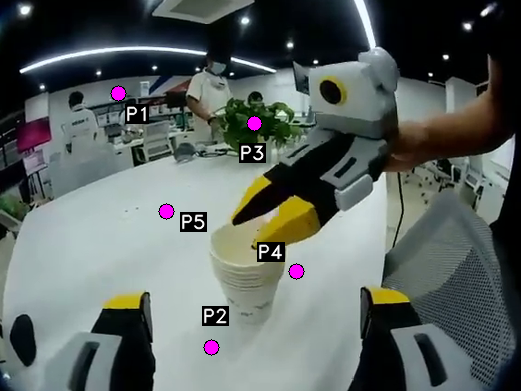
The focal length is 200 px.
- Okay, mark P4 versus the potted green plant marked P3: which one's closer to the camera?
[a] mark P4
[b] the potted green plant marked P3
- a
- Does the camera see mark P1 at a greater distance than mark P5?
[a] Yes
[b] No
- a
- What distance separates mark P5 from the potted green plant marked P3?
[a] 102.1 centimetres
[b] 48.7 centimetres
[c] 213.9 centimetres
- b
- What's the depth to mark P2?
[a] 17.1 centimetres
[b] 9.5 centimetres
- a
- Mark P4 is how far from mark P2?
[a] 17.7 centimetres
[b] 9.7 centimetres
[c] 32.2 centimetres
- a
